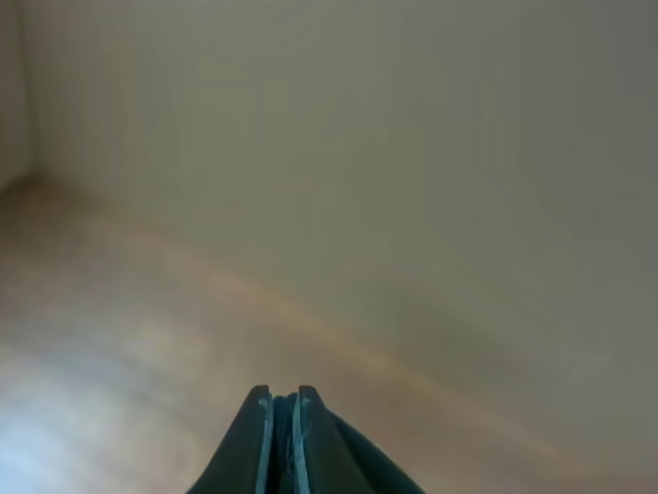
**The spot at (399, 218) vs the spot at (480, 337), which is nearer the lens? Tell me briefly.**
The spot at (399, 218) is nearer the lens.

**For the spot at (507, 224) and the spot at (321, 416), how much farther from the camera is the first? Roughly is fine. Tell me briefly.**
About 443 mm further away.

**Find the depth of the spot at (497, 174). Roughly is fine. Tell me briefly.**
It's about 485 mm away.

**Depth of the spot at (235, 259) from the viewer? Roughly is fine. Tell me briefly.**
The spot at (235, 259) sits about 730 mm away.

